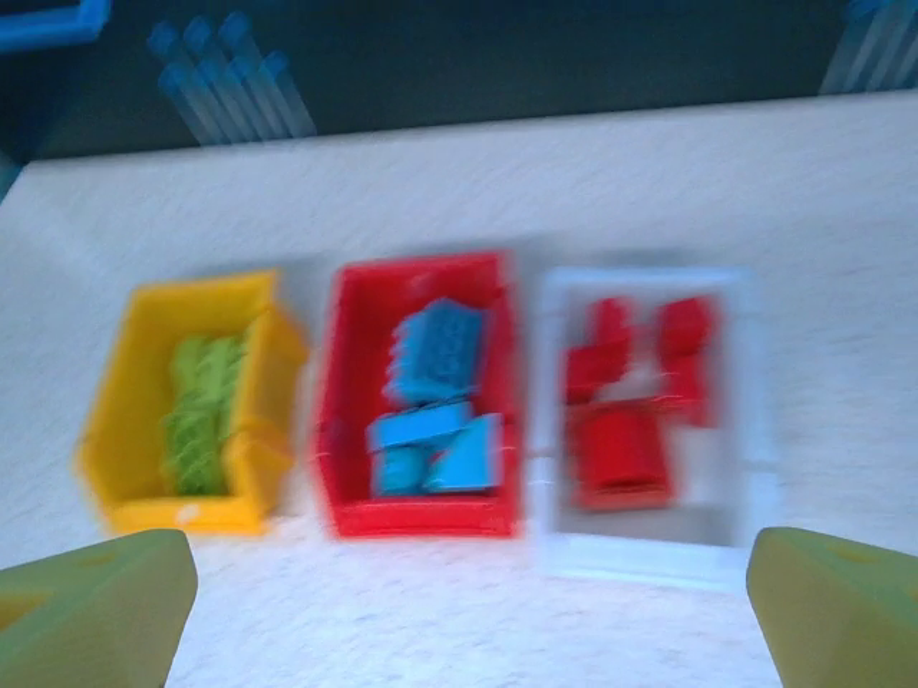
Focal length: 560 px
<question>Exercise: find the lateral displacement from the fingertips to the blue legos @ 438,351. Report lengths in cm.</question>
<answer>left by 1.8cm</answer>
<question>Looking at the gripper, is the white bin @ 646,552 off to its left or its right?
A: right B: left</question>
<answer>A: right</answer>
<question>Are my finger tips less than 13cm off from the red legos @ 624,459?
A: No B: Yes</question>
<answer>A: No</answer>
<question>How far is the red bin @ 416,516 from where the fingertips are?
A: 56.5cm B: 25.9cm</question>
<answer>B: 25.9cm</answer>
<question>How much further along its pointing direction must the tool tip go to reach the level of the blue legos @ 438,351?
A: 16.6cm B: 27.9cm</question>
<answer>B: 27.9cm</answer>
<question>Estimate how far from the lens the white bin @ 646,552 is.
A: 30.5cm B: 16.9cm</question>
<answer>A: 30.5cm</answer>
